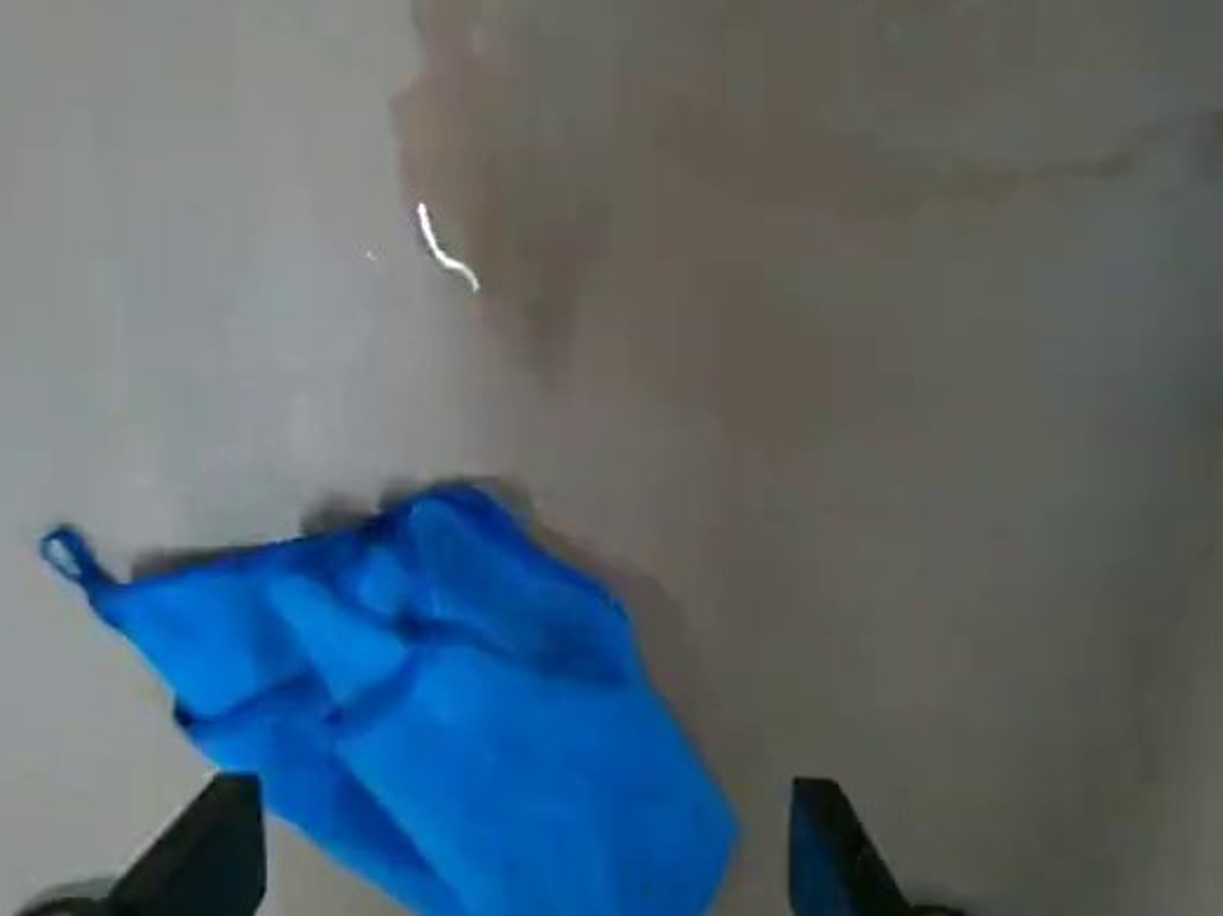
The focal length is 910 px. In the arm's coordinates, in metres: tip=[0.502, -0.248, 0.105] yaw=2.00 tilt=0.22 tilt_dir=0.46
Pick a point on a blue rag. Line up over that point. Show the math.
Blue rag: at (432, 694)
Going straight down, the gripper lands at: (553, 552)
Error right in the picture ≈ -0.033 m
Error up in the picture ≈ -0.034 m
Picture right, in the arm's axes = (cos(yaw), sin(yaw)) = (cos(2.00), sin(2.00)) = (-0.416, 0.909)
Picture up, in the arm's axes = (-sin(yaw), cos(yaw)) = (-0.909, -0.416)
Move = error right · picture right + error up · picture up = -0.033 · (-0.416, 0.909) + (-0.034) · (-0.909, -0.416) = (0.045, -0.016) m
Goal = tip + move = (0.502, -0.248) + (0.045, -0.016) = (0.547, -0.264) m
Distance to move = √(0.045² + (-0.016)²) = 0.048 m
Already lined up (within 0.02 m)? 0.048 ≥ 0.02, so no
